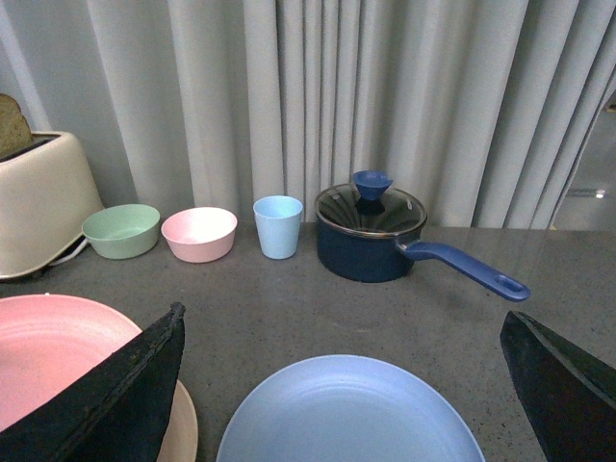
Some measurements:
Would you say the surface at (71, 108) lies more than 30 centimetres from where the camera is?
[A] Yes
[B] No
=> A
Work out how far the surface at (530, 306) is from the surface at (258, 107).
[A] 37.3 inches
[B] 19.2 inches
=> B
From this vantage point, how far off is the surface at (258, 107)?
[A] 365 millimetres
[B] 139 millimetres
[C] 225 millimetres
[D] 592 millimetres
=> D
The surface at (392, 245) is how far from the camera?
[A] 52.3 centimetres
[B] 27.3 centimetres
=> A
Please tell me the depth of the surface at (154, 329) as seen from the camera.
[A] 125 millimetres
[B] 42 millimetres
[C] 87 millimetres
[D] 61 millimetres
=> C
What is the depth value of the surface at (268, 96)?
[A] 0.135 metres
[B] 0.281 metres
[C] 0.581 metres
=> C
